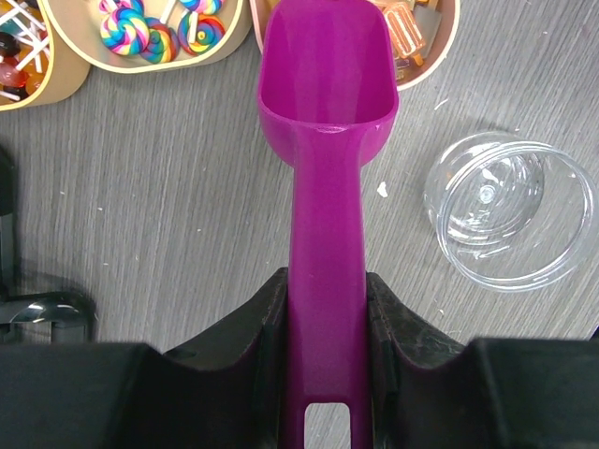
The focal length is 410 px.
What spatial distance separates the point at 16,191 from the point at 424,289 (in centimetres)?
29.7

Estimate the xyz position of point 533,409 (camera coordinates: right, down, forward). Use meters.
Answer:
(0.018, 0.014, 0.029)

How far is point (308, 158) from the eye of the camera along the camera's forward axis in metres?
0.135

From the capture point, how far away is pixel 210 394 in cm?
5.0

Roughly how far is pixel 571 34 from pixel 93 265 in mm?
354

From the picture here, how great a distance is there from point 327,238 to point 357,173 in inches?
1.11

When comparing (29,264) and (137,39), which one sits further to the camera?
(29,264)

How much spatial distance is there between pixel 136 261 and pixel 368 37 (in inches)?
8.79

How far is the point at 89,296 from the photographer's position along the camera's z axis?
1.055 ft

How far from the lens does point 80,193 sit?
29.2 centimetres

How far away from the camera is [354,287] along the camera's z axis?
0.109 m

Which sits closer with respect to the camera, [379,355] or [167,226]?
[379,355]

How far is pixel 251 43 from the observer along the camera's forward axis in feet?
0.810

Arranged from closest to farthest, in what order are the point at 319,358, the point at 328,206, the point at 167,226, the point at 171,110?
the point at 319,358 < the point at 328,206 < the point at 171,110 < the point at 167,226

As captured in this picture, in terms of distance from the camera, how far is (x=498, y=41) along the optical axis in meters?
0.230

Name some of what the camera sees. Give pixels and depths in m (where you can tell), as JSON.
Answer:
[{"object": "clear round cup", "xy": [509, 210]}, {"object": "magenta scoop", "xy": [328, 83], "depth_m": 0.198}]

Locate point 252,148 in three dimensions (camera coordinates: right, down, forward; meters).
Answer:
(-0.030, -0.050, 0.268)

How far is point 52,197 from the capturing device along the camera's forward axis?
0.972 feet
